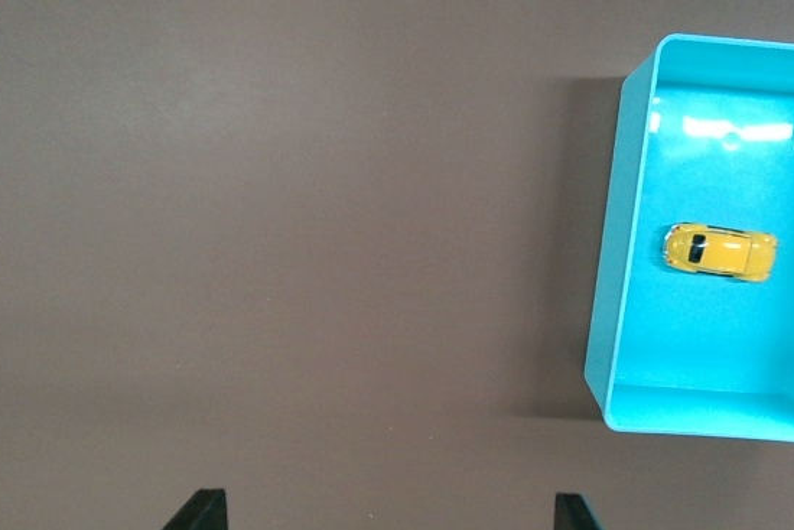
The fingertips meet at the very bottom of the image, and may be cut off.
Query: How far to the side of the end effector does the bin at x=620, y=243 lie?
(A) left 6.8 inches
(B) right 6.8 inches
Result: B
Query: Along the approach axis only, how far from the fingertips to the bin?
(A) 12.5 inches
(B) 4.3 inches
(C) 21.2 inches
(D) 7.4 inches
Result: A
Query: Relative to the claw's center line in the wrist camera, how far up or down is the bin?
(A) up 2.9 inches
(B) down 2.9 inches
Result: A
